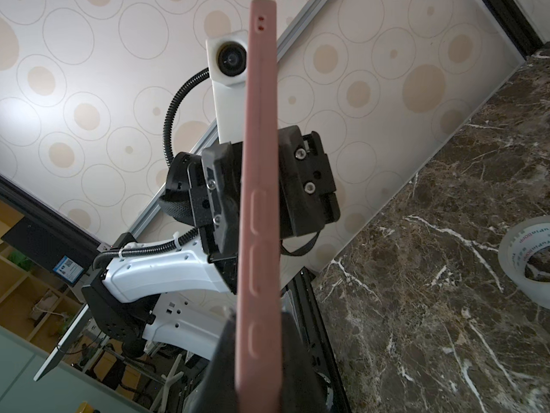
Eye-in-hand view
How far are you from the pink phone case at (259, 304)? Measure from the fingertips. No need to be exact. Approximately 1 in.
